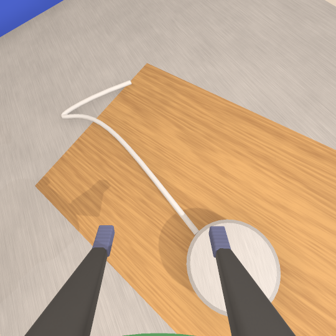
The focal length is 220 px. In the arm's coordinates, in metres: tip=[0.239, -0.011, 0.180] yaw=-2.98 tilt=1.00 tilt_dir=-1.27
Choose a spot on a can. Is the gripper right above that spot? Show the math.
Can: pixel (245, 251)
Spot straight below the gripper: (185, 243)
Gap right in the image ≈ 0.061 m
Gap up in the image ≈ -0.011 m
Image right, in the arm's axes = (cos(yaw), sin(yaw)) = (cos(-2.98), sin(-2.98)) = (-0.987, -0.161)
Image up, in the arm's axes = (-sin(yaw), cos(yaw)) = (0.161, -0.987)
Move = gap right * image right + gap up * image up = 0.061 * (-0.987, -0.161) + (-0.011) * (0.161, -0.987) = (-0.062, 0.001) m
Goal = tip + move = (0.239, -0.011) + (-0.062, 0.001) = (0.177, -0.010) m
Distance to move = sqrt((-0.062)^2 + 0.001^2) = 0.062 m
Lined up (within 0.02 m)? 0.062 >= 0.02, so no
